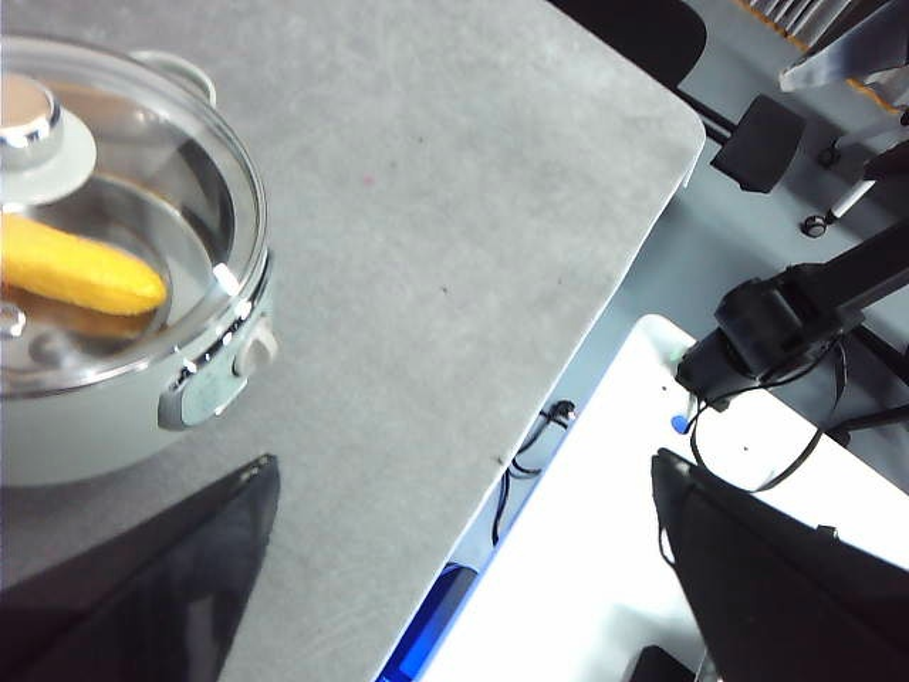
To grab the yellow corn at (61, 266), do I steer left or right?
Left.
Looking at the gripper, is the lid off to its left or its right?
Left.
How far forward must the end effector still travel before its fingertips come level with the yellow corn at (61, 266) in millimeters?
223 millimeters.
What vertical jog, in the tool frame, puts the fingertips in line with the lid in millimeters?
34 millimeters up.
How far forward until the jaws are level with the lid in millimeters?
333 millimeters.
